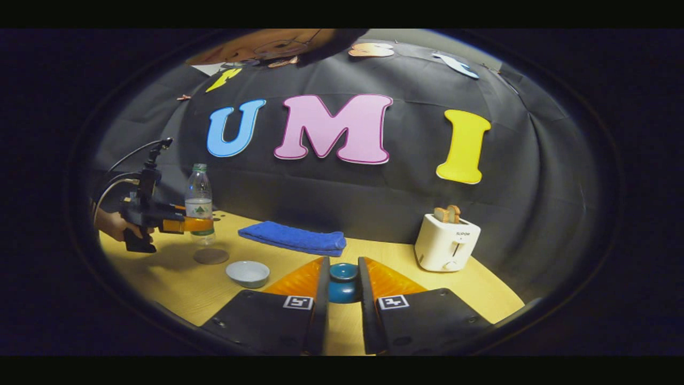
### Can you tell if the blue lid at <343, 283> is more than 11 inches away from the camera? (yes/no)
no

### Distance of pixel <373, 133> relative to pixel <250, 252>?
20.5 inches

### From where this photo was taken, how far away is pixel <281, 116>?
17.9 inches

